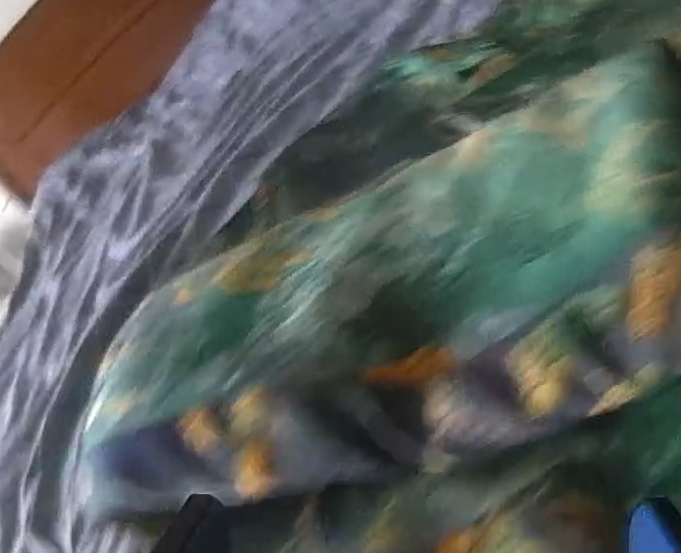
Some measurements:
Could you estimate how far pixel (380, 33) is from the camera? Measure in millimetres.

731 mm.

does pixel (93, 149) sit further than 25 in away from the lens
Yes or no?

Yes.

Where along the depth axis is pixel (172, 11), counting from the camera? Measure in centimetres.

166.9 cm.

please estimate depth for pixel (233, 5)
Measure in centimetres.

144.3 cm.

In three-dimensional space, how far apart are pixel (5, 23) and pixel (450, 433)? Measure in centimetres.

214.6 cm.

